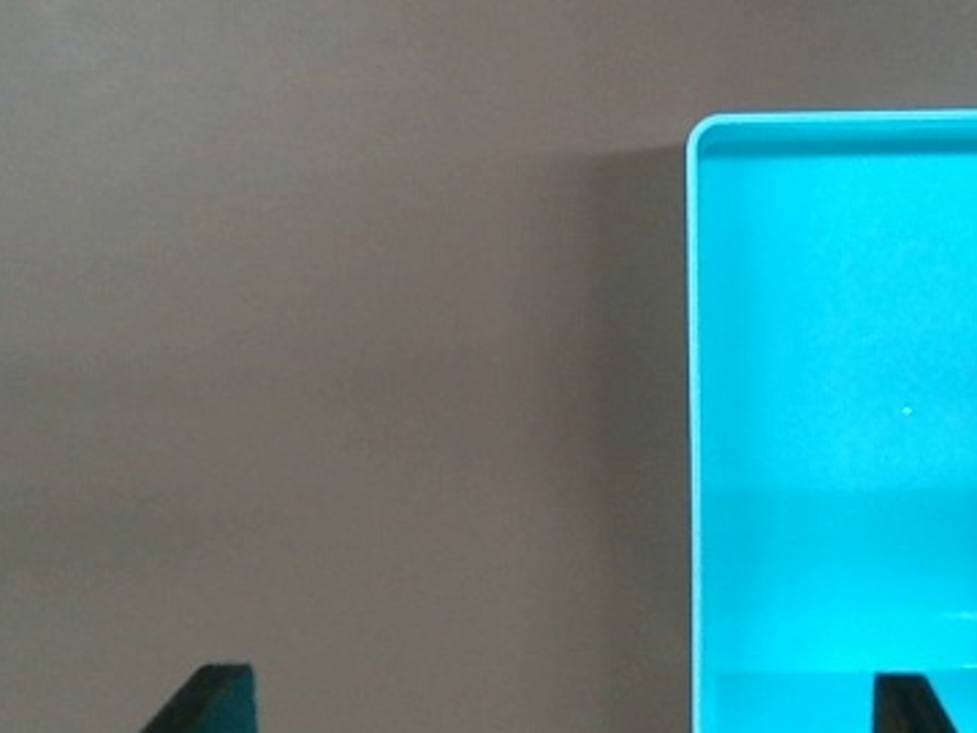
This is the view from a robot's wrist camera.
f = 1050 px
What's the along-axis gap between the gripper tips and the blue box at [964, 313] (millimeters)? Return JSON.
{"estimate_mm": 400}
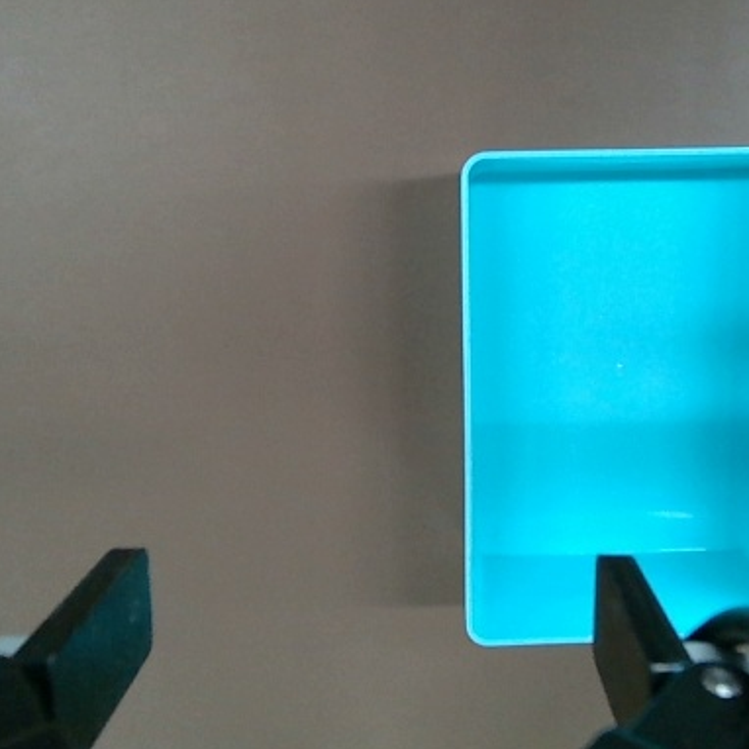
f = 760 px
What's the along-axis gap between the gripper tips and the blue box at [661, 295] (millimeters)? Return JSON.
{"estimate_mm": 400}
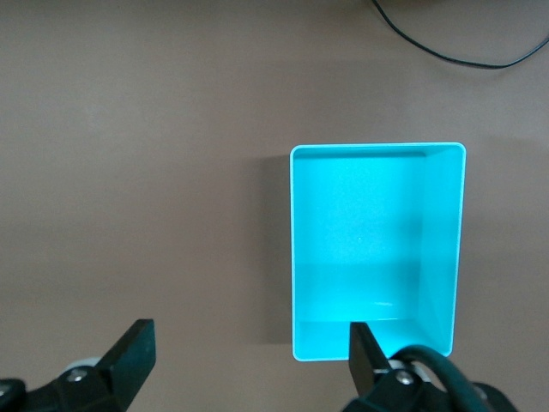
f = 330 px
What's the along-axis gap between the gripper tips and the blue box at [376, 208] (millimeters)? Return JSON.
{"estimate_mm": 401}
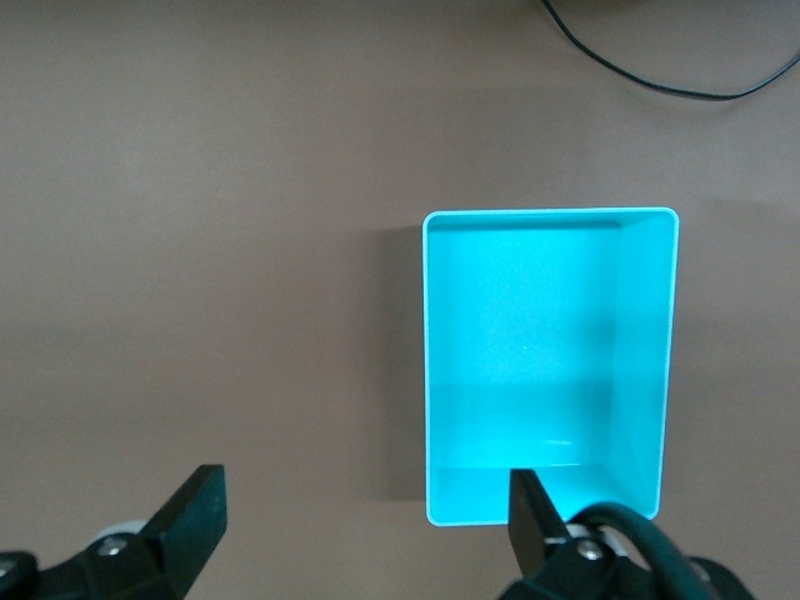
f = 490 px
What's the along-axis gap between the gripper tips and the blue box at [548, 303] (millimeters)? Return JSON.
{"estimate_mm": 401}
